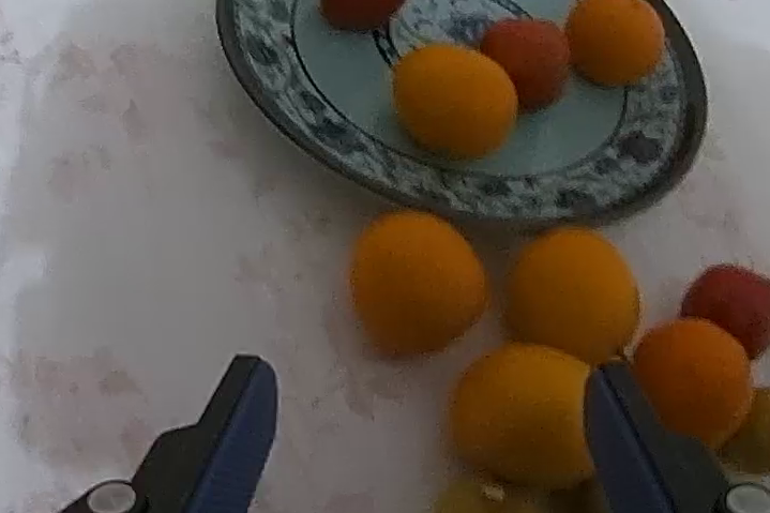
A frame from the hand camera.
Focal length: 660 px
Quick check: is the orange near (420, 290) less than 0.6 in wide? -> no
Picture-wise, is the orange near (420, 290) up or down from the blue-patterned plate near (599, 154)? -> down
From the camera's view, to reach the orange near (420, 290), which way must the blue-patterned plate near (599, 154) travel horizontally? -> left
